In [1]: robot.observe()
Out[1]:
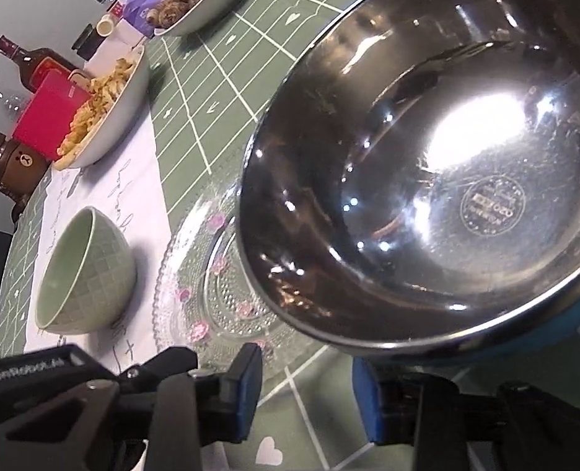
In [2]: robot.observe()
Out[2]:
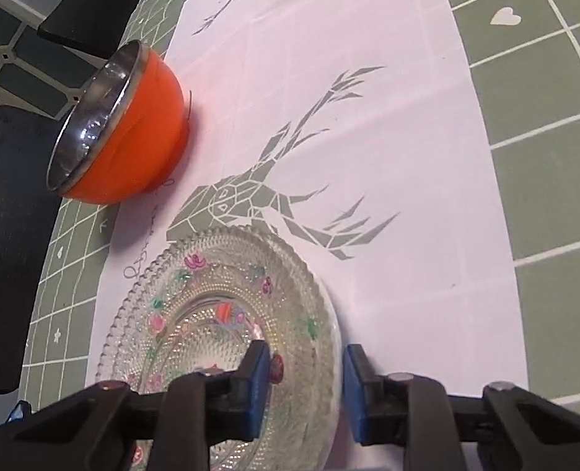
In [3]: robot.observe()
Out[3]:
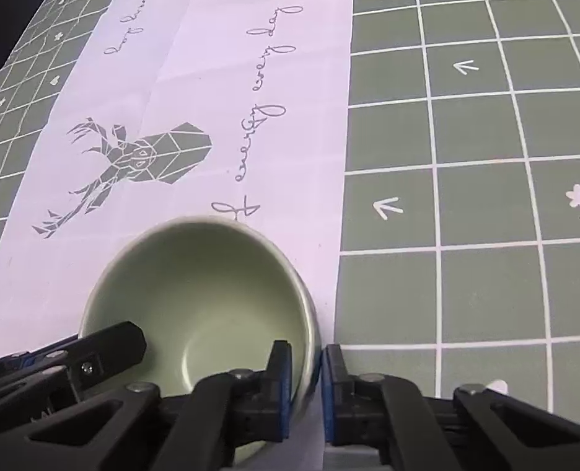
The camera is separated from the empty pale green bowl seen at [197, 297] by 177mm.
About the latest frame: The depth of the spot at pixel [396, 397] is 87mm.
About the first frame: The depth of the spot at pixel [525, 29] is 118mm.
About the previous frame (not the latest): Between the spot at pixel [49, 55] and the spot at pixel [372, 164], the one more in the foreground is the spot at pixel [372, 164].
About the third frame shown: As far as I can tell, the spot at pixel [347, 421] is 90mm from the camera.
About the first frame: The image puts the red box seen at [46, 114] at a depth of 706mm.
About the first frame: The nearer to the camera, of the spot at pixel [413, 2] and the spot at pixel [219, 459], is the spot at pixel [413, 2].
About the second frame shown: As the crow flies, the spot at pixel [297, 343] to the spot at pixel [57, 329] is 307mm.
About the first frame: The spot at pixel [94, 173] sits 547mm from the camera.
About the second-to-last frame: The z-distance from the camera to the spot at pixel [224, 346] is 181mm.
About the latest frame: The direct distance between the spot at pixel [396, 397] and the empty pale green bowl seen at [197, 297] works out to 106mm.
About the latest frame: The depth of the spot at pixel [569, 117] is 211mm.
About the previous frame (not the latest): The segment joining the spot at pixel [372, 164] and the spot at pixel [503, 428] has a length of 144mm.
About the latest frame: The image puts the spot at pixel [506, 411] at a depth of 78mm.
